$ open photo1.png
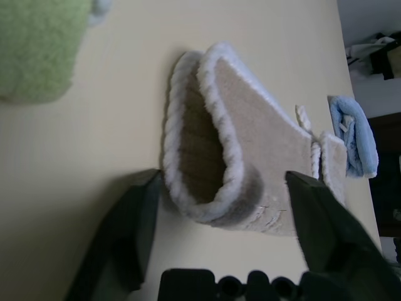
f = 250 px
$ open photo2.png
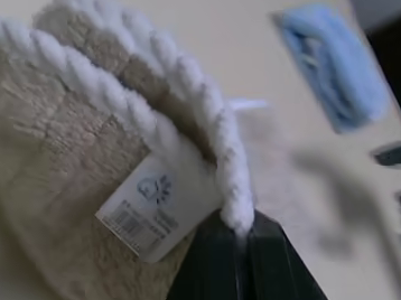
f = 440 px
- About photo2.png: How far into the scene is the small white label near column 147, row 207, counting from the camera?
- 0.14 meters
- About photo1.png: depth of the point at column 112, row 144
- 0.11 meters
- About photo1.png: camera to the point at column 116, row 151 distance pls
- 0.11 meters
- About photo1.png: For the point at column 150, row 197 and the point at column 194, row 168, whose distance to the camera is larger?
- the point at column 194, row 168
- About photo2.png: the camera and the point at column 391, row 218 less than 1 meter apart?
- yes
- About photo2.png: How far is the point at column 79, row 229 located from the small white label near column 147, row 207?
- 0.04 meters
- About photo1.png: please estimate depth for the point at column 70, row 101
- 0.10 meters
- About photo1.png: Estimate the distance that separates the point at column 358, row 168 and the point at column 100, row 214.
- 0.53 meters
